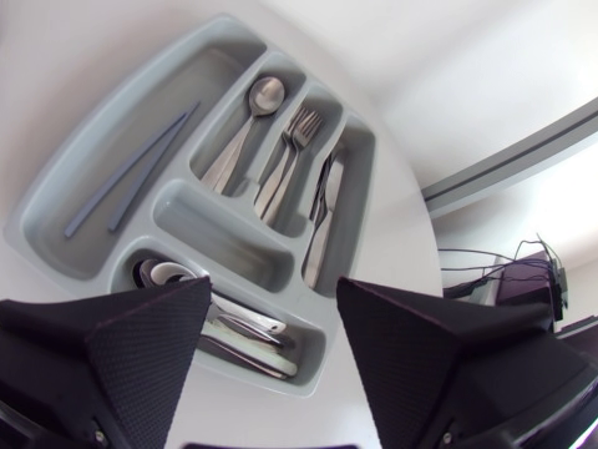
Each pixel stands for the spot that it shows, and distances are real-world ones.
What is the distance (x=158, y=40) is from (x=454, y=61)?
1.942 ft

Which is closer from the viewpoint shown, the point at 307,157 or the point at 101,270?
the point at 101,270

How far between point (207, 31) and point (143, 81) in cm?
12.0

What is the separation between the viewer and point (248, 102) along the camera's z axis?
0.32 metres

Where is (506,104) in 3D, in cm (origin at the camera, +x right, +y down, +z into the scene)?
(53.4, -29.1, 52.7)

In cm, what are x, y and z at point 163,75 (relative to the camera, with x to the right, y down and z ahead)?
(-14.2, -15.8, 24.7)

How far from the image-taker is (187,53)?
264mm

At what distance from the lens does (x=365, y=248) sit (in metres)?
0.38

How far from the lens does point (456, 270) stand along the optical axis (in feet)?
3.19

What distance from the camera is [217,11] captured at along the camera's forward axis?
1.207 ft

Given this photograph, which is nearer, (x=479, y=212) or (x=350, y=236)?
(x=350, y=236)

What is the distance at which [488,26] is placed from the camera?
388mm

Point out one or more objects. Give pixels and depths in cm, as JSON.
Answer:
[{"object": "steel knife", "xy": [327, 213], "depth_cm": 34.6}, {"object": "steel spoon", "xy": [265, 95], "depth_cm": 32.5}]

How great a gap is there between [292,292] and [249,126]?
0.632ft

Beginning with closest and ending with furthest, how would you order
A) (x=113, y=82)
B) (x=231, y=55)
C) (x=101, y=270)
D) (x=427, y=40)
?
1. (x=101, y=270)
2. (x=113, y=82)
3. (x=231, y=55)
4. (x=427, y=40)

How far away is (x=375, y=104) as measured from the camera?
655 millimetres

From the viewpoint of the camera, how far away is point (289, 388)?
213 millimetres

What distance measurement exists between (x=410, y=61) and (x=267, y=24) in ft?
1.07
